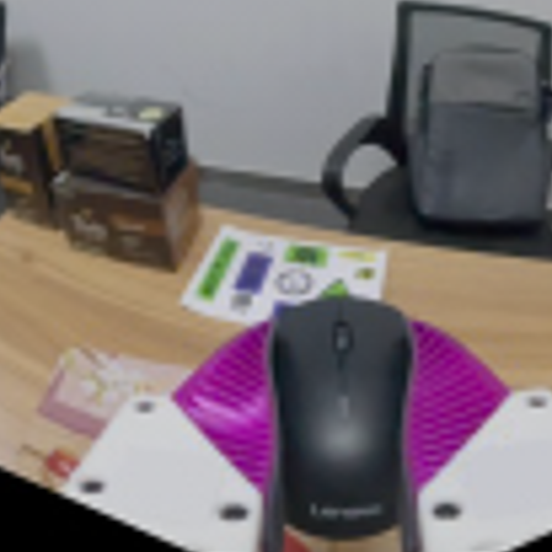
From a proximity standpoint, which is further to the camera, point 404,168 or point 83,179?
point 404,168

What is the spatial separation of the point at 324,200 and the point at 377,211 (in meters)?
0.87

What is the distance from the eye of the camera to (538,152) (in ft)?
3.00

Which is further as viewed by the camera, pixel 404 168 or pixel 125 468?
pixel 404 168

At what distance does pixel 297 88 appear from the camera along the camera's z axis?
159.9 centimetres

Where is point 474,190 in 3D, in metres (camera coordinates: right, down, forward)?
(0.434, -0.176, 0.954)

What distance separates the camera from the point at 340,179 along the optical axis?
96.5 cm

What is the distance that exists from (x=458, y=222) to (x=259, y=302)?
2.128ft

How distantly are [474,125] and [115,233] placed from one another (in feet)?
2.65

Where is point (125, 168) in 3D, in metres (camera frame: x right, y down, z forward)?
(-0.155, -0.100, 0.453)

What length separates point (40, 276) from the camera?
514mm

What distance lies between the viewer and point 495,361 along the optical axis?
0.42 meters

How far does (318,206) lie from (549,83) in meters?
1.11

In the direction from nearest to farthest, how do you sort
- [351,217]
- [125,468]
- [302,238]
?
[125,468] < [302,238] < [351,217]

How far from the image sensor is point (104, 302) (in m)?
0.49

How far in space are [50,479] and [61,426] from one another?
2.28 inches

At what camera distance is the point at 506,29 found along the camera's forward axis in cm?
94.7

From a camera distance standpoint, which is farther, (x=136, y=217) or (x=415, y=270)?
(x=415, y=270)

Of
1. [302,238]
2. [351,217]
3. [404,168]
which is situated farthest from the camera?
[404,168]

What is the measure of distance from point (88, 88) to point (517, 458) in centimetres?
219.0

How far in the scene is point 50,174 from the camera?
20.62 inches

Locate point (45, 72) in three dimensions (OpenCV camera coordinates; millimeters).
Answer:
(-1147, -875, 1902)

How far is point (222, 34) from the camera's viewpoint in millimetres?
1537
